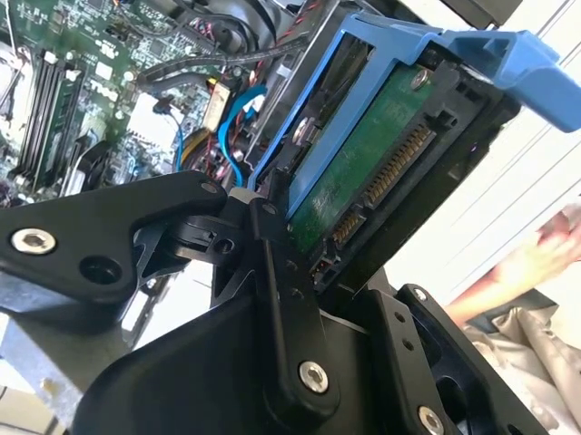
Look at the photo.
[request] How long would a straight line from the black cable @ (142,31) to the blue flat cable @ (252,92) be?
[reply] About 0.138 metres
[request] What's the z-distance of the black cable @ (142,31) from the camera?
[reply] About 0.315 metres
